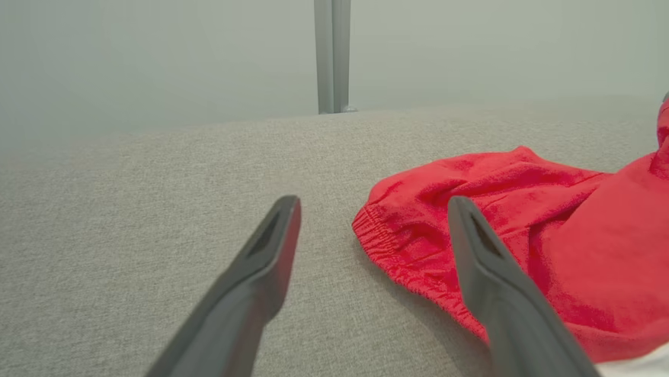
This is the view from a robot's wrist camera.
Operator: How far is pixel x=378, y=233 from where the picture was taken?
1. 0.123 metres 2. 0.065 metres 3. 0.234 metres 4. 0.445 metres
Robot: 3
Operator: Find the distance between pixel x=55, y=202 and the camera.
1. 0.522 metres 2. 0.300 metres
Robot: 2
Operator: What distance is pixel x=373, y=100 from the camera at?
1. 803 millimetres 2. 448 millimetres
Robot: 1
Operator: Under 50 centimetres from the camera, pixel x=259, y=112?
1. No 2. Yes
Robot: 1
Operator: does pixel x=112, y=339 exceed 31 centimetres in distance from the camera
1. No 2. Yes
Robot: 1
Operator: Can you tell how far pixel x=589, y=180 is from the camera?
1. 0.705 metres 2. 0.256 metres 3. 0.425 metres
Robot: 2
